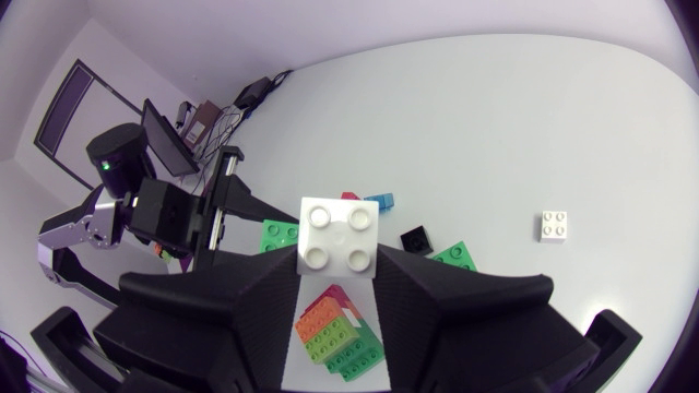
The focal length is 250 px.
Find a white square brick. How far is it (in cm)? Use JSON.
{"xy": [339, 223], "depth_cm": 9.7}
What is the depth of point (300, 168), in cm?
54.5
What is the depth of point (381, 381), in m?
0.23
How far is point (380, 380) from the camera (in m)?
0.23
